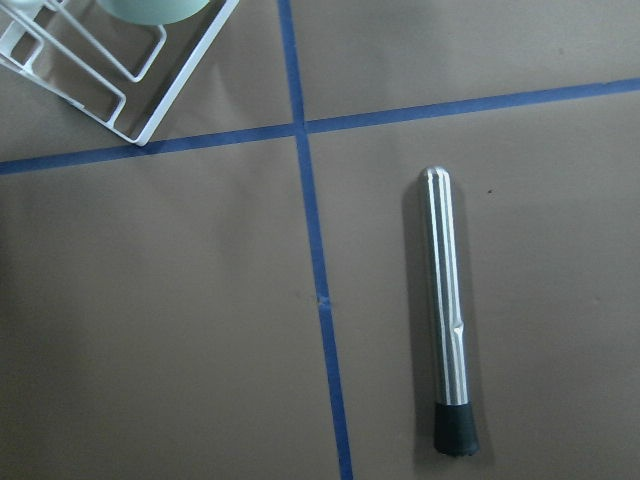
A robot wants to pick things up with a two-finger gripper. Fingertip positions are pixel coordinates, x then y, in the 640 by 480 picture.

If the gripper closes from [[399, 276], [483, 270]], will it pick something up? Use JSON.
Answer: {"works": true}

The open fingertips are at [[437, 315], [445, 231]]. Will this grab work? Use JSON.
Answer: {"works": false, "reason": "too_narrow"}

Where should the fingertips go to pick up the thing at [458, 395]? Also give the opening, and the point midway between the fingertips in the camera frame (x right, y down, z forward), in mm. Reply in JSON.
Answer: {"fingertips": [[413, 308], [474, 305]], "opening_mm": 45, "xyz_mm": [93, 49, 350]}

